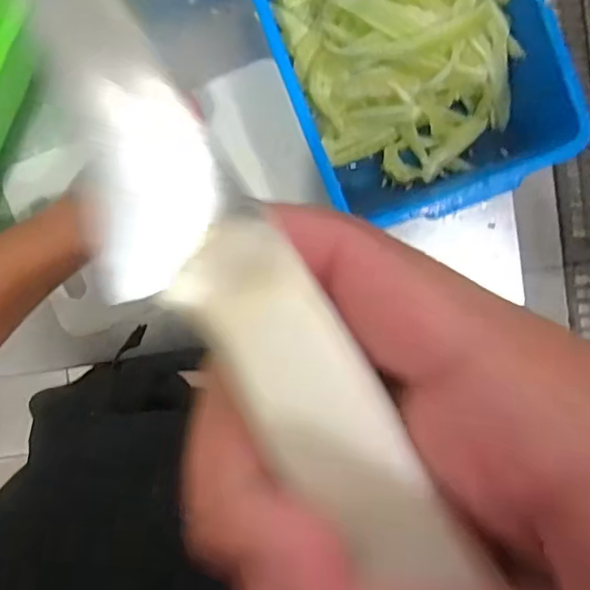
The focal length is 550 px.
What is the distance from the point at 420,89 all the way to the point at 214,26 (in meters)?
0.231

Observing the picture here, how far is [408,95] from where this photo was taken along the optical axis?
1.742 feet

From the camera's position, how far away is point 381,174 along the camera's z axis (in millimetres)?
590

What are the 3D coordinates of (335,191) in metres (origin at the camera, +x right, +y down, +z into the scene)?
(0.034, -0.093, 0.494)

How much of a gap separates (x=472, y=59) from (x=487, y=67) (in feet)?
0.059

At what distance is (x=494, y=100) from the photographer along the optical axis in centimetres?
57.1

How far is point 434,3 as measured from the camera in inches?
20.47

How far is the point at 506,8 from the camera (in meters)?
0.523

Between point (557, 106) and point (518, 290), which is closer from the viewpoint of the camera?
point (557, 106)

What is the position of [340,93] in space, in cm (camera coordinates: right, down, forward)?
(4.2, -19.8, 54.0)

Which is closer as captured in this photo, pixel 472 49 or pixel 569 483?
pixel 569 483

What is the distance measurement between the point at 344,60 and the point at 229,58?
14.6 centimetres

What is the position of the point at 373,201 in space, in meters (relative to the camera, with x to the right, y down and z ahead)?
(0.082, -0.103, 0.606)

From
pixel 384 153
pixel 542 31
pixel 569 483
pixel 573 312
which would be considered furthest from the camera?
pixel 573 312

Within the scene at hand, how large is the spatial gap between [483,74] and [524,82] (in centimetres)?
5.3

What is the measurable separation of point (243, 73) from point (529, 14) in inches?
10.63

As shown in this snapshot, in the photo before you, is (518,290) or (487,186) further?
(518,290)

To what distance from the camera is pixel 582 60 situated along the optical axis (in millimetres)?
1534

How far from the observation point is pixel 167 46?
1.919ft

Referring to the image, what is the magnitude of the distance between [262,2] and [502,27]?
0.224 m

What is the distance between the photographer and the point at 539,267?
1.478 m

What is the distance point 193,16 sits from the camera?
56.8cm

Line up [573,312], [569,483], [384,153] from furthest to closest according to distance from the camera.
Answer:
[573,312] → [384,153] → [569,483]
